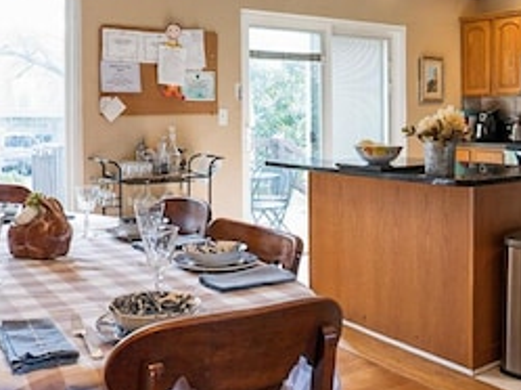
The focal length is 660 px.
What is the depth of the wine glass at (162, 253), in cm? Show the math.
Opposite edges: (169, 223), (153, 290)
True size ≈ 17.3 cm
Size in the image = √((169 - 153)² + (290 - 223)²) = 69 px
Distance = focal length × true size / size in the image = 660 × 17.3 / 69 = 165.5 cm
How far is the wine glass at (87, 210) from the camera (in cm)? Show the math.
Opposite edges: (92, 183), (84, 238)
True size ≈ 19.3 cm
Size in the image = √((92 - 84)² + (238 - 183)²) = 56 px
Distance = focal length × true size / size in the image = 660 × 19.3 / 56 = 227.5 cm
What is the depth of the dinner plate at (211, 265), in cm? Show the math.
Opposite edges: (175, 262), (259, 261)
True size ≈ 24.4 cm
Size in the image = √((259 - 175)² + (262 - 261)²) = 84 px
Distance = focal length × true size / size in the image = 660 × 24.4 / 84 = 191.7 cm
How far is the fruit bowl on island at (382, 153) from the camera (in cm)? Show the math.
Opposite edges: (355, 145), (402, 152)
True size ≈ 25.1 cm
Size in the image = √((402 - 355)² + (152 - 145)²) = 48 px
Distance = focal length × true size / size in the image = 660 × 25.1 / 48 = 345.1 cm
